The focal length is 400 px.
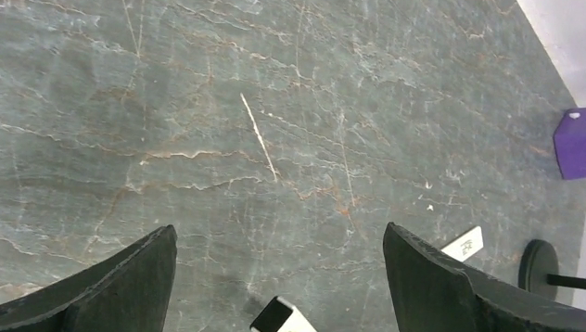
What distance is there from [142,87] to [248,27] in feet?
0.308

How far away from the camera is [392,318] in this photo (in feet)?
1.285

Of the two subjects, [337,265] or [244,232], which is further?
[337,265]

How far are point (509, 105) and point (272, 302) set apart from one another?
47.0 cm

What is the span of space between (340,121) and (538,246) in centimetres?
43.5

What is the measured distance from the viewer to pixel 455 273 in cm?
9.6

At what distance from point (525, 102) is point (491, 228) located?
0.207 metres

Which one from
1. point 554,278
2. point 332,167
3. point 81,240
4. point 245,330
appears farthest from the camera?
point 554,278

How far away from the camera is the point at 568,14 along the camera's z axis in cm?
61.1

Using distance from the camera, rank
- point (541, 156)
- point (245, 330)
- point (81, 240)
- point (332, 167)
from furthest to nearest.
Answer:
point (541, 156)
point (332, 167)
point (245, 330)
point (81, 240)

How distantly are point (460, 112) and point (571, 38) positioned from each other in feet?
1.078

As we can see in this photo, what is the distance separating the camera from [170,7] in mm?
258

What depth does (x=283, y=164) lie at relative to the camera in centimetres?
31.1

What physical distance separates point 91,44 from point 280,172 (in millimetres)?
152

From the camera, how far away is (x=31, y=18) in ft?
0.689

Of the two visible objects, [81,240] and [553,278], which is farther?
[553,278]

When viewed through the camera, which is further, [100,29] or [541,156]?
[541,156]

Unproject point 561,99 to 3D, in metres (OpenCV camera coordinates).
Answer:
(0.459, -0.113, 0.692)

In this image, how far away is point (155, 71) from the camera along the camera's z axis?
0.251 m

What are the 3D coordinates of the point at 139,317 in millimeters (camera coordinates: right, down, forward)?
(-42, 42, 107)

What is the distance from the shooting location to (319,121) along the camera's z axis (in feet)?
1.106

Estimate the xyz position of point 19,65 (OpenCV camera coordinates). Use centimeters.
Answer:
(-14.2, -5.2, 20.6)

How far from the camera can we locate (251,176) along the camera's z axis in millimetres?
293
